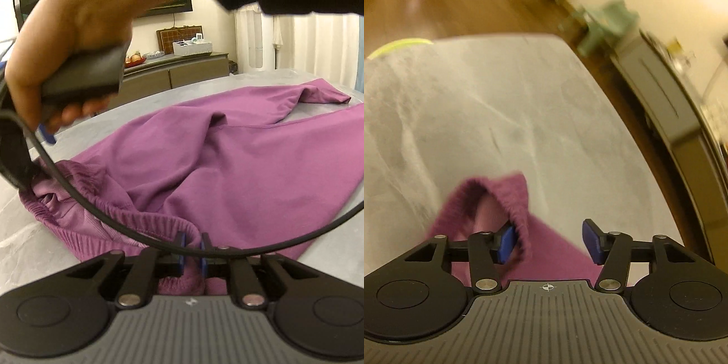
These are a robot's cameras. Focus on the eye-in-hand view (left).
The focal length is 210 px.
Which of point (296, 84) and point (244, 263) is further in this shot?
point (296, 84)

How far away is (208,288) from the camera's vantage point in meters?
0.141

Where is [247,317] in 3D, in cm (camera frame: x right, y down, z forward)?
(1.9, 4.0, 5.1)

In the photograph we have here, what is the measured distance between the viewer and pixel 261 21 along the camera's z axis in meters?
1.370

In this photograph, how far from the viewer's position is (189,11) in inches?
57.91

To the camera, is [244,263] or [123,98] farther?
[123,98]

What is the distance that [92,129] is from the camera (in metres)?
0.439

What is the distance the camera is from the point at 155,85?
1.384 m

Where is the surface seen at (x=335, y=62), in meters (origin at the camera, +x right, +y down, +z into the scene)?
(1.325, -1.076, 1.250)

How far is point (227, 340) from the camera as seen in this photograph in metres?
0.044

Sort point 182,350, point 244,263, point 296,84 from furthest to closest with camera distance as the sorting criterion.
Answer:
point 296,84 → point 244,263 → point 182,350

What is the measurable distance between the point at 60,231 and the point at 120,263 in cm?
14.2

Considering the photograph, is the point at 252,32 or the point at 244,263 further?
the point at 252,32

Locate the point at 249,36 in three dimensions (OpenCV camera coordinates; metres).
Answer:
(0.593, -1.345, 1.519)

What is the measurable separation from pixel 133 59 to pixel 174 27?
57.0 cm

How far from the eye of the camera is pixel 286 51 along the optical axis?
1599 mm

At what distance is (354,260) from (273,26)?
2.124m

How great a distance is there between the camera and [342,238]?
159mm

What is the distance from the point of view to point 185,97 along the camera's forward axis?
494mm

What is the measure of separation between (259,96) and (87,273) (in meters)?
0.496

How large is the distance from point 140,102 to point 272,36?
1799 mm

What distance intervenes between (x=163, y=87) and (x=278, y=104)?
1.201m

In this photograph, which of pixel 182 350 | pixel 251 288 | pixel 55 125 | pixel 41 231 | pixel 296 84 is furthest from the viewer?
pixel 296 84
